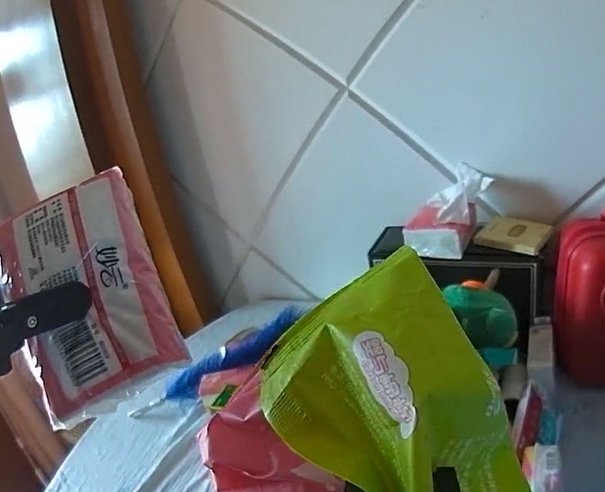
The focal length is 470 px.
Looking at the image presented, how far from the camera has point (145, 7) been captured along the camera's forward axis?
2.993ft

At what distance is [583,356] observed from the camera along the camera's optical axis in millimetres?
565

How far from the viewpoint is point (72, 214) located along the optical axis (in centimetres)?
23.1

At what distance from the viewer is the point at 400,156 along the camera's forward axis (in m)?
0.807

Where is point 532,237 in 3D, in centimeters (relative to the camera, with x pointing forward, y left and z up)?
(66.2, -34.6, 2.5)

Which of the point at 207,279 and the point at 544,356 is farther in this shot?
the point at 207,279

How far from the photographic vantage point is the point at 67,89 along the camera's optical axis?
908 millimetres

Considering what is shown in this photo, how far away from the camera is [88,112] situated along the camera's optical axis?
94.5cm

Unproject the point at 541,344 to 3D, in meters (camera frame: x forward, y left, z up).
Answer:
(0.593, -0.337, -0.130)

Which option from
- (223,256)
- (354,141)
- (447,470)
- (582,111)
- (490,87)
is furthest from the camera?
(223,256)

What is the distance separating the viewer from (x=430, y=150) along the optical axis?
0.775 meters

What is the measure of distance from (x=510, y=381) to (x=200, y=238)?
79.7 centimetres

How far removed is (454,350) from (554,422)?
0.520 meters

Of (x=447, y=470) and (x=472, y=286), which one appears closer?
(x=447, y=470)

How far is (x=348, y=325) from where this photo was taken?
0.120m

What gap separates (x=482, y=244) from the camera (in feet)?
2.259

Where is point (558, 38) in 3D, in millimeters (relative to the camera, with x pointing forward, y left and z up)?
(587, -352, 336)

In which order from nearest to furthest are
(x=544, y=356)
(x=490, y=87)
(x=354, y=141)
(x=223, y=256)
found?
(x=544, y=356), (x=490, y=87), (x=354, y=141), (x=223, y=256)

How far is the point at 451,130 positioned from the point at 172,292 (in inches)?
28.47

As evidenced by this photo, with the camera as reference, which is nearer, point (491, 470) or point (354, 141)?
point (491, 470)

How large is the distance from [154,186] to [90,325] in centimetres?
81.1

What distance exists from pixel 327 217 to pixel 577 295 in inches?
20.28

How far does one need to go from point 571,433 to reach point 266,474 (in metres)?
0.571
